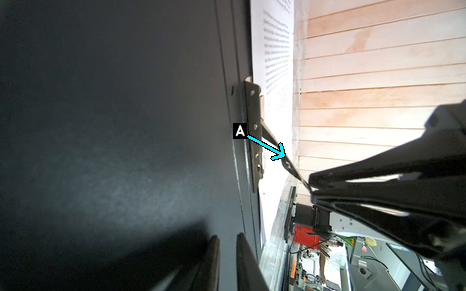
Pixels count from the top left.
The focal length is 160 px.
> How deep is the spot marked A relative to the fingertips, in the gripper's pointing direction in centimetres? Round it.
roughly 6 centimeters
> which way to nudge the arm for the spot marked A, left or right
right
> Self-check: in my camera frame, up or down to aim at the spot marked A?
up
